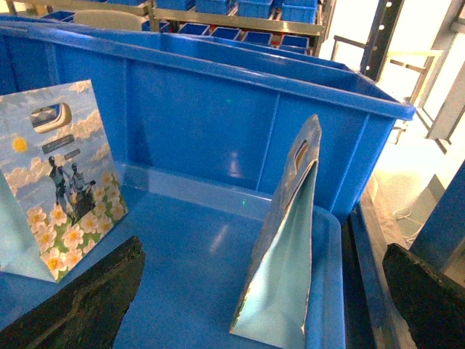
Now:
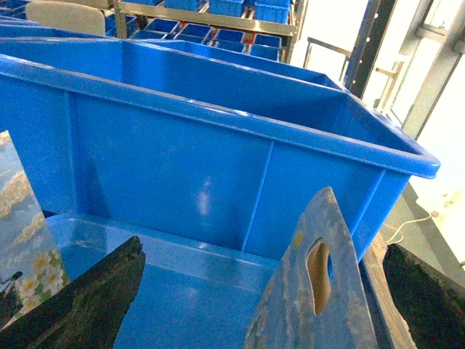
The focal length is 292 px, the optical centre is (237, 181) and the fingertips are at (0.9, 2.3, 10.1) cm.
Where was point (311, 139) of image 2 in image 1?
[310, 90]
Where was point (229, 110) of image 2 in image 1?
[246, 69]
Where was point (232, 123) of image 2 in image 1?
[248, 79]
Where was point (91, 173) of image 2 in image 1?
[139, 132]
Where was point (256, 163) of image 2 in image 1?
[266, 112]
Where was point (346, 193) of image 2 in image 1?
[340, 136]
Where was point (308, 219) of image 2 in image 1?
[299, 135]
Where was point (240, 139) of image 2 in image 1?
[254, 92]
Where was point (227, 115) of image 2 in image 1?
[243, 72]
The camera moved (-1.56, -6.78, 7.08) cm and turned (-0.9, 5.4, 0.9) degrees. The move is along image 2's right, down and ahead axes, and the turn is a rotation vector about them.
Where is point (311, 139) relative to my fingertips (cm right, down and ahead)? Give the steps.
Match in image 1: (310, 90)
Lens distortion: small
With the camera's turn undone = (310, 90) rotated by (0.9, -5.4, -0.9) degrees = (280, 86)
Shift in y = 86 - 139 = -53 px
Pixels from centre = 86 - 181 = -95 px
Depth = (focal length · move down - pixels from centre · move ahead) / shift = (292 · (-6.78) - (-95) · 7.08) / (-53) = (-1979.76 - (-672.6)) / (-53) = -1307.16 / (-53) = 24.7 cm
Right of the camera = (x - centre x) · depth / focal length = (311 - 237) · 24.7 / 292 = 6.3 cm
Down from the camera = (y - centre y) · depth / focal length = (139 - 181) · 24.7 / 292 = -3.6 cm
From the fingertips = (right, down, depth) - fingertips = (6.3, -3.6, 24.7) - (0.9, 2.3, 10.1) = (5.4, -5.9, 14.6) cm
If I closed now, would that point be between the fingertips? no
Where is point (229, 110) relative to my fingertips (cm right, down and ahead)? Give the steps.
Match in image 1: (246, 69)
Lens distortion: small
With the camera's turn undone = (246, 69) rotated by (0.9, -5.4, -0.9) degrees = (217, 64)
Shift in y = 64 - 110 = -46 px
Pixels from centre = 64 - 181 = -117 px
Depth = (focal length · move down - pixels from centre · move ahead) / shift = (292 · (-6.78) - (-117) · 7.08) / (-46) = (-1979.76 - (-828.36)) / (-46) = -1151.4 / (-46) = 25.0 cm
Right of the camera = (x - centre x) · depth / focal length = (229 - 237) · 25.0 / 292 = -0.7 cm
Down from the camera = (y - centre y) · depth / focal length = (110 - 181) · 25.0 / 292 = -6.1 cm
From the fingertips = (right, down, depth) - fingertips = (-0.7, -6.1, 25.0) - (0.9, 2.3, 10.1) = (-1.6, -8.4, 14.9) cm
If I closed now, would that point be between the fingertips? no
